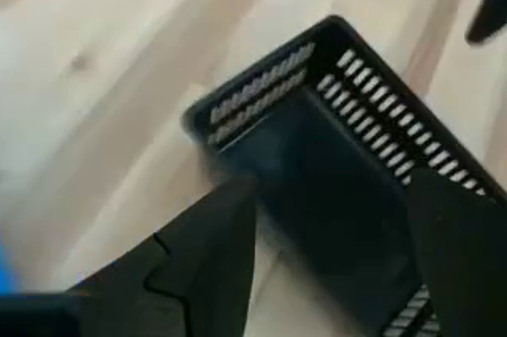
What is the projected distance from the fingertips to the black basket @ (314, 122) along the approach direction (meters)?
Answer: 0.192m
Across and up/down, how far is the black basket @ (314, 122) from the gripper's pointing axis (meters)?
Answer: right by 0.007m and down by 0.060m
